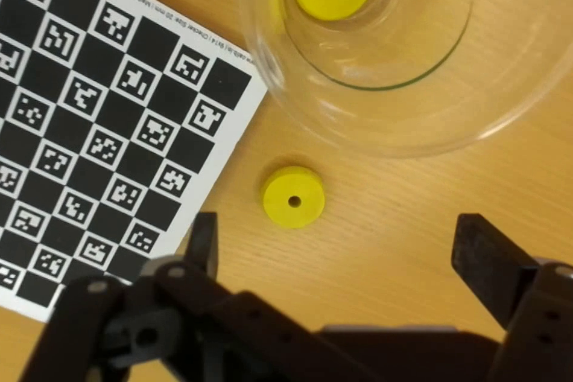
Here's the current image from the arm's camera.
Operator: With x increasing rightward, is the step dx from the image centre to the checkered board at pixel column 63, row 103 positive?
Robot: no
Operator: To group a napkin with the checkered board at pixel column 63, row 103, which side of the photo, right or left, should it be placed on?
Robot: left
